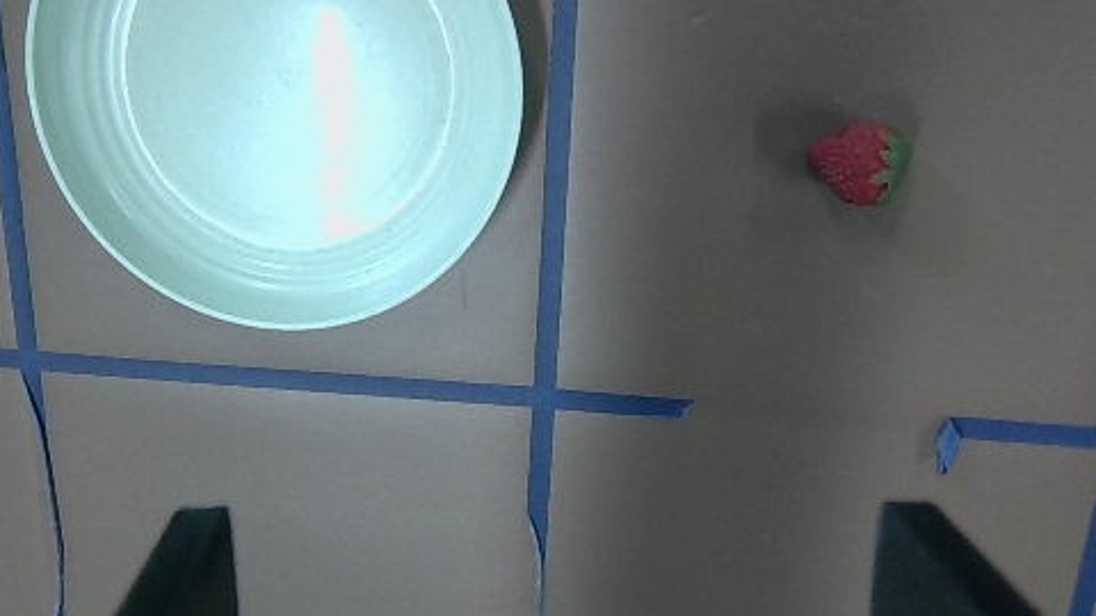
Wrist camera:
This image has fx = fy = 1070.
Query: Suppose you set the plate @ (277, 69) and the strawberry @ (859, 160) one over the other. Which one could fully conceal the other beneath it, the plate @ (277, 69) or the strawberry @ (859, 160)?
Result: the plate
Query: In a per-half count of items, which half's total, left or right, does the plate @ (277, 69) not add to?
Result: right
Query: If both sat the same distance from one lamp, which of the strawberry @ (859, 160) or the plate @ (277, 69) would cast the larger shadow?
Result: the plate
